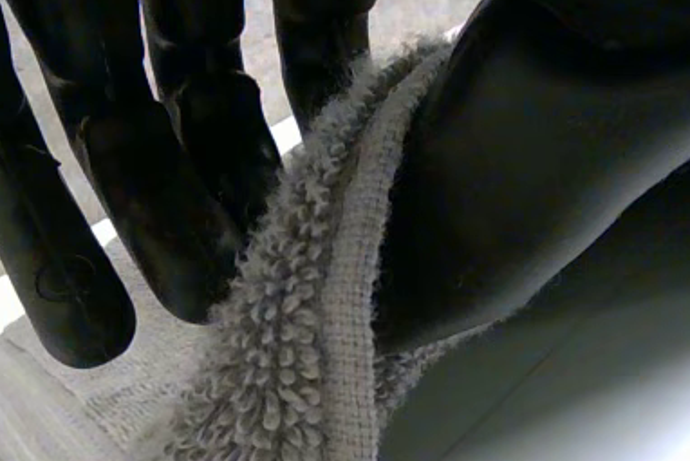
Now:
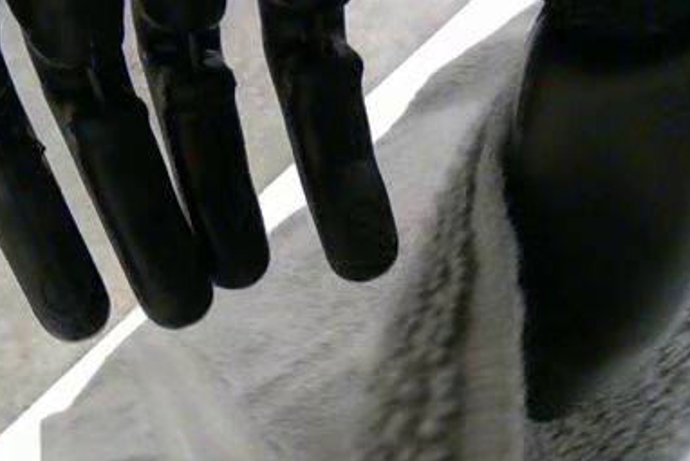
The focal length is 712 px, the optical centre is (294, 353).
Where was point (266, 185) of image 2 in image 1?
hidden
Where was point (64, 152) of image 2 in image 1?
out of view
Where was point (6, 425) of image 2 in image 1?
out of view
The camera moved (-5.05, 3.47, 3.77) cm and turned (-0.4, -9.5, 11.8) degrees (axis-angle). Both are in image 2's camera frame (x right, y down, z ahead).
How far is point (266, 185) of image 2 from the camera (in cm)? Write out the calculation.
Same point in image 1: hidden, so can't triangulate
Depth ≈ 66.8 cm
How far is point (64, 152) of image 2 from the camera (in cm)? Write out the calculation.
Same point in image 1: out of view, so can't triangulate
Depth ≈ 57.2 cm
